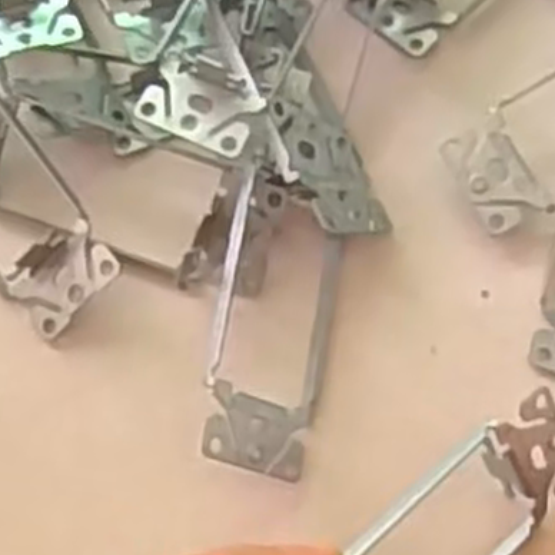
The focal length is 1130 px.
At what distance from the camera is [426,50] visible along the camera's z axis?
35.7 cm

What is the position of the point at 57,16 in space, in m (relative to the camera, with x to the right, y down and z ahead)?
(-0.065, -0.078, 0.336)

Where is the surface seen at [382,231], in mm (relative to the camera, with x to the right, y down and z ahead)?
(31, -14, 339)

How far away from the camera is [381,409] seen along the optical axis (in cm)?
32.1

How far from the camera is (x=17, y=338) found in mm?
329

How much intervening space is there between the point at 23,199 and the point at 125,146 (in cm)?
3.5

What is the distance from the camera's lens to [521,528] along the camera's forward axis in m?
0.306

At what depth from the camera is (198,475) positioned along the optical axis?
31.6 cm

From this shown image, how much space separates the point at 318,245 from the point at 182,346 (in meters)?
0.050

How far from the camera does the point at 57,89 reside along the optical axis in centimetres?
33.7

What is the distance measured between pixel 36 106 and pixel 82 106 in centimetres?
1.4

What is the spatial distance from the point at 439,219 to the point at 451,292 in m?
0.023

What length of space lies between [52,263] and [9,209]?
28mm

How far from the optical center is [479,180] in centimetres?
33.2

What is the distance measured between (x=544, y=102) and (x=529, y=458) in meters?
0.114

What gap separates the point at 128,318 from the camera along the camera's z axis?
0.330m

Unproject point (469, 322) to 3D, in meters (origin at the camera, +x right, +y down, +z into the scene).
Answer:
(0.056, 0.013, 0.330)

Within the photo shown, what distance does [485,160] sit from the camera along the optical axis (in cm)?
33.3
